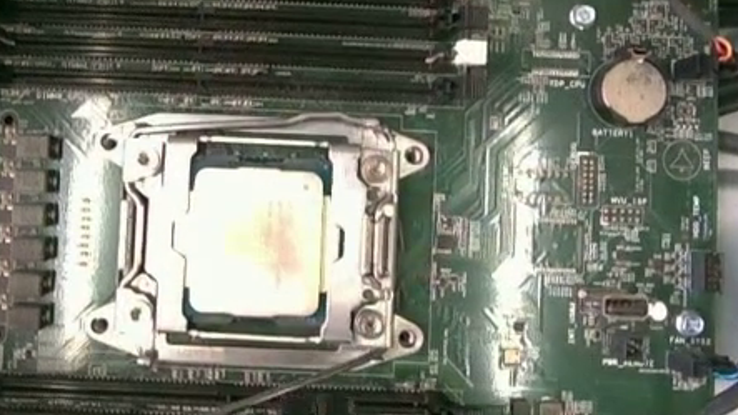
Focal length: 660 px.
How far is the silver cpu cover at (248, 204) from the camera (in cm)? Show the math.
Real size: about 7.5 cm
Opposite edges: (244, 365), (251, 115)
Size in the image = sqrt((251 - 244)^2 + (365 - 115)^2) = 250 px
Depth = focal length * real size / size in the image = 660 * 7.5 / 250 = 19.8 cm
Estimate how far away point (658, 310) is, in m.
0.19
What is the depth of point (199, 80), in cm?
20.3
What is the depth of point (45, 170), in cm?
19.8
